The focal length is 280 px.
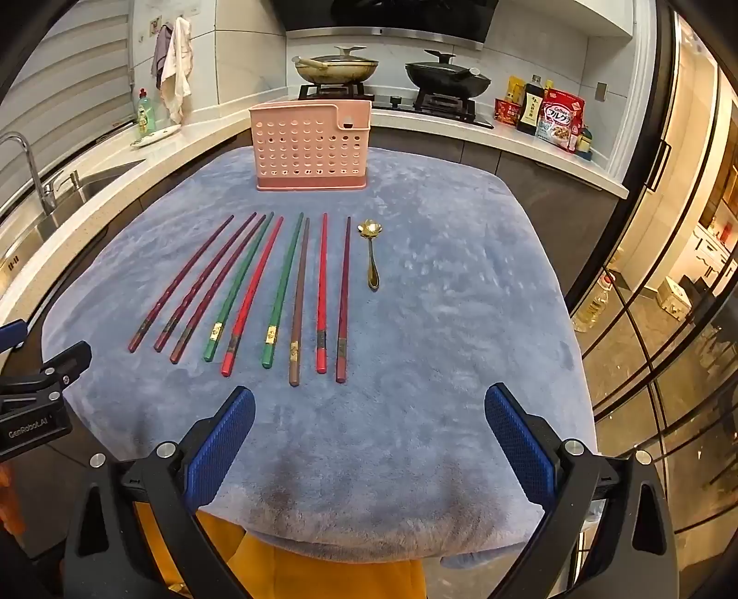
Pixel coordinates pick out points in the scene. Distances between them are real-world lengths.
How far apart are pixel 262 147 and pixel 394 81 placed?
1.080m

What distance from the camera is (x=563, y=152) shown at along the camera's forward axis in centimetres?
76.1

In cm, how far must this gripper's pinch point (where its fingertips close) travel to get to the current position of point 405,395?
9.9

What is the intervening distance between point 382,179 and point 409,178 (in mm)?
55

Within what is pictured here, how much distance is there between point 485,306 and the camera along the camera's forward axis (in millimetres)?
289

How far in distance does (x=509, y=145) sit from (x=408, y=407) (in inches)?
32.96

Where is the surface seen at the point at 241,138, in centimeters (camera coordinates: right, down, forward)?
(-40.8, -54.1, 72.1)

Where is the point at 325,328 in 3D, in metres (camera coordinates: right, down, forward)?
(-0.040, 0.017, 0.254)

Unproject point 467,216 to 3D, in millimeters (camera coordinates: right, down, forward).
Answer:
(151, -146, 414)

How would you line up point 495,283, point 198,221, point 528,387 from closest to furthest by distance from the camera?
point 528,387, point 495,283, point 198,221

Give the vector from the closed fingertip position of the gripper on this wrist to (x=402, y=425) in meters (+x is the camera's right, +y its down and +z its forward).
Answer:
(0.023, 0.051, 0.073)

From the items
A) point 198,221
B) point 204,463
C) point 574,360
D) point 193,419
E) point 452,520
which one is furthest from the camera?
point 198,221

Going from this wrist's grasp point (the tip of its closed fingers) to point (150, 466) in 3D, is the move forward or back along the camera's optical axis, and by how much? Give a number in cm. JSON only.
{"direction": "back", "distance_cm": 7.5}

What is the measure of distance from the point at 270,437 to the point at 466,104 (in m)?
1.163

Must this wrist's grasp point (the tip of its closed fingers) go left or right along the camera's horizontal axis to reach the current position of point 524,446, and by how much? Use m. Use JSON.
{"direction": "right", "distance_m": 0.048}

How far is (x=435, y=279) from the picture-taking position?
30.9 centimetres

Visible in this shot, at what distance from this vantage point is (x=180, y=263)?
0.300m

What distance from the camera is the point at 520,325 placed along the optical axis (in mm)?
276

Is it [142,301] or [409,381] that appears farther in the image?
[142,301]

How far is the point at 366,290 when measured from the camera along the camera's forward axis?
0.293 metres

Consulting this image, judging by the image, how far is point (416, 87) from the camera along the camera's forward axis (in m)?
1.035

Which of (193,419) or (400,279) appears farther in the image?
(400,279)

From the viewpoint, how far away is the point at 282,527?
14.3 cm

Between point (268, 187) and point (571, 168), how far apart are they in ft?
2.931

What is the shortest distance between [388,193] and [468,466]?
40.7cm

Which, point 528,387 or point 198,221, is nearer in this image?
point 528,387

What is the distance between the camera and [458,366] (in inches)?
9.47
